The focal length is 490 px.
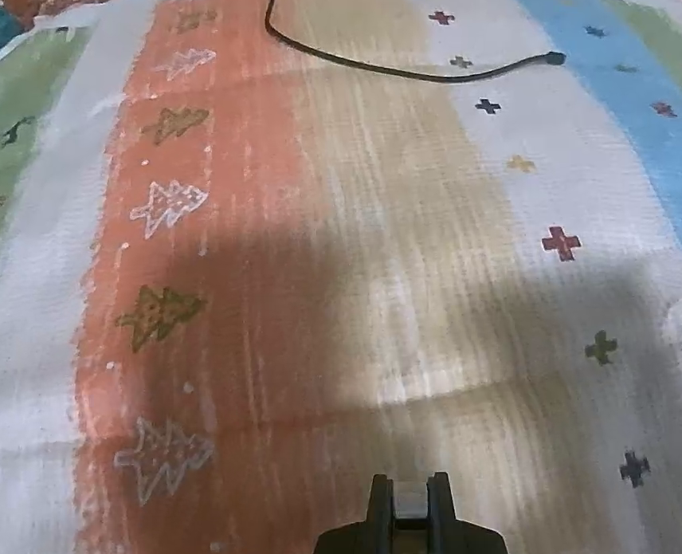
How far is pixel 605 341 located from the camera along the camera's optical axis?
19.6 centimetres

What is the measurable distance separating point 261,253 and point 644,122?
0.27 metres

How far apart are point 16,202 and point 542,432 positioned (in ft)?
1.05

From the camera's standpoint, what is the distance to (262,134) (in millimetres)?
274

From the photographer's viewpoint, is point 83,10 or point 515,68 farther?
point 83,10

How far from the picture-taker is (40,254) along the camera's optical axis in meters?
0.23

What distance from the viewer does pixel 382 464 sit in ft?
0.57

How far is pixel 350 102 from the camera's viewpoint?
289mm

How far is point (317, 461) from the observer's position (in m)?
0.17

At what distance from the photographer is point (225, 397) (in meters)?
0.19

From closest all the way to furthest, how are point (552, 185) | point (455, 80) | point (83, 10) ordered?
point (552, 185), point (455, 80), point (83, 10)

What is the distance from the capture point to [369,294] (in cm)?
21.4

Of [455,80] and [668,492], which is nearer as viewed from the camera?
[668,492]

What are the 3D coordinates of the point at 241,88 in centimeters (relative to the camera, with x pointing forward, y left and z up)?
(30.0, 6.7, 12.5)

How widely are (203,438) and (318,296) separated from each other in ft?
0.26

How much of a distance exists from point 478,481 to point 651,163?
0.23 meters

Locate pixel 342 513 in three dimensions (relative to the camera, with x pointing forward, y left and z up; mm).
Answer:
(163, 1, -85)

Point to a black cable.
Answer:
(401, 72)

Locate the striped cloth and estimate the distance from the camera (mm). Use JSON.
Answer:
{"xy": [240, 244], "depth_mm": 232}
